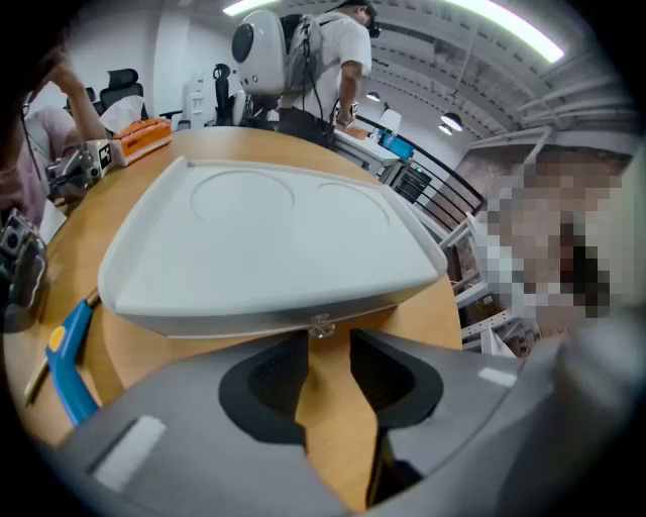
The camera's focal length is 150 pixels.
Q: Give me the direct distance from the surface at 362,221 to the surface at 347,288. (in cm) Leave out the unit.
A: 6.5
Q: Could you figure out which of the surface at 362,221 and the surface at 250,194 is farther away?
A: surface at 362,221
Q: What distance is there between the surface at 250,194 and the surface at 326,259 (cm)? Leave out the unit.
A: 7.2
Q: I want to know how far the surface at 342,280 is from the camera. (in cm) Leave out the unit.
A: 8.3
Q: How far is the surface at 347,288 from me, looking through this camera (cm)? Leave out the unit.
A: 8.2
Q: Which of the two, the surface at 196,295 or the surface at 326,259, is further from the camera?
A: surface at 326,259
